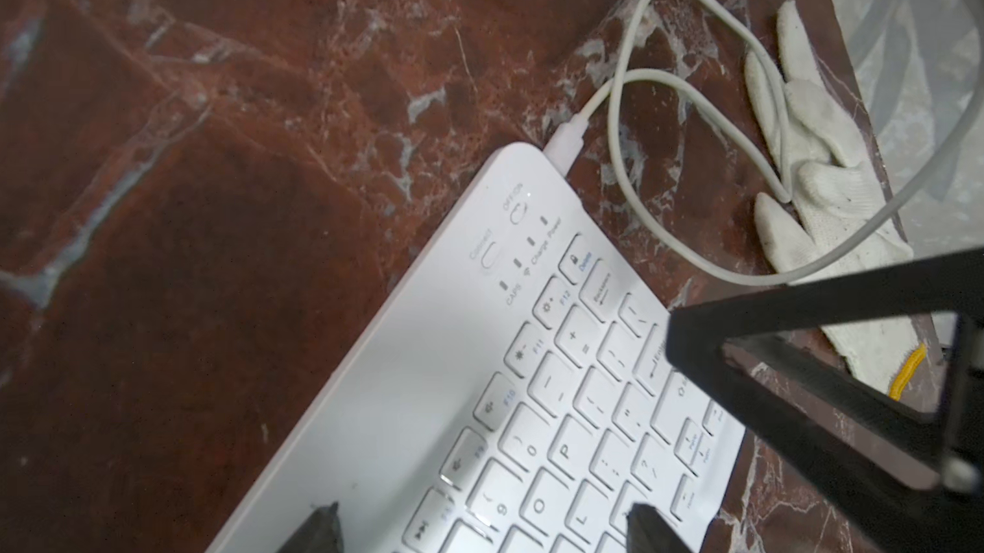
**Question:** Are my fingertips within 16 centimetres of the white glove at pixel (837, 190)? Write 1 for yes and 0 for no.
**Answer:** 0

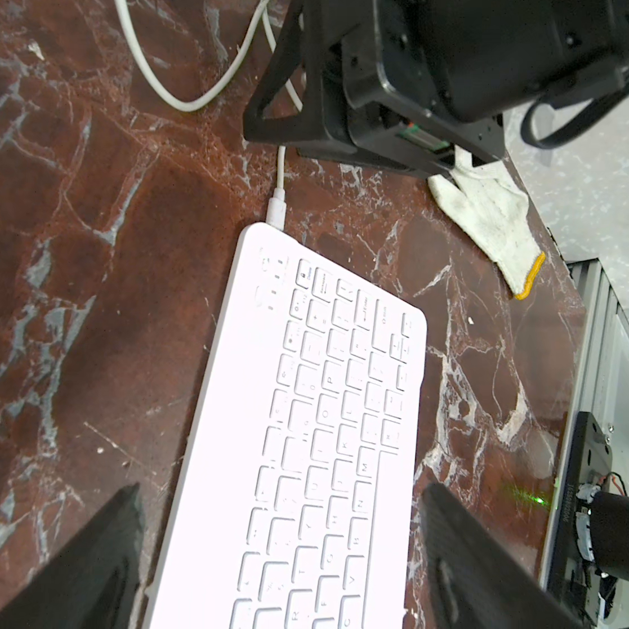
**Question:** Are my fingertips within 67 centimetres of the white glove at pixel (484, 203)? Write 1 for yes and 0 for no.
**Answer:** 1

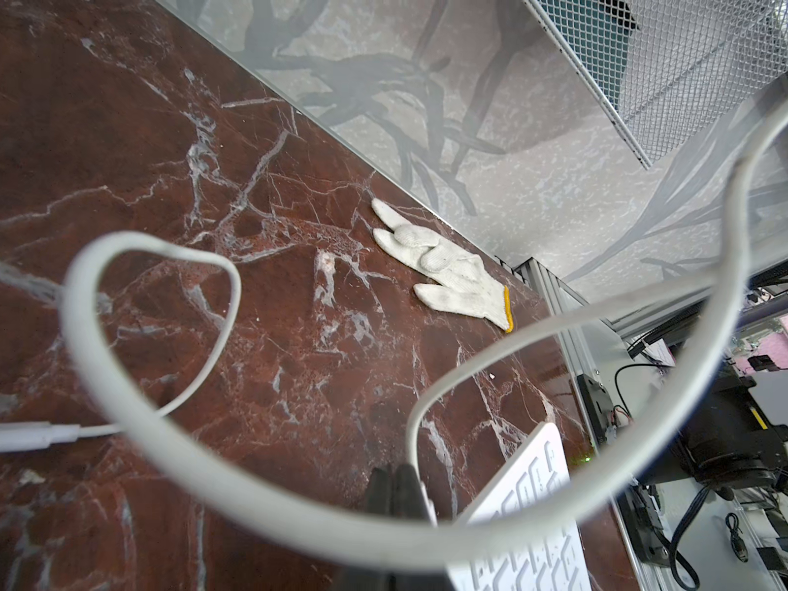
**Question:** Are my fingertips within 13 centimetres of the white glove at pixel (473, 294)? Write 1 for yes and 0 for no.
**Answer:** 0

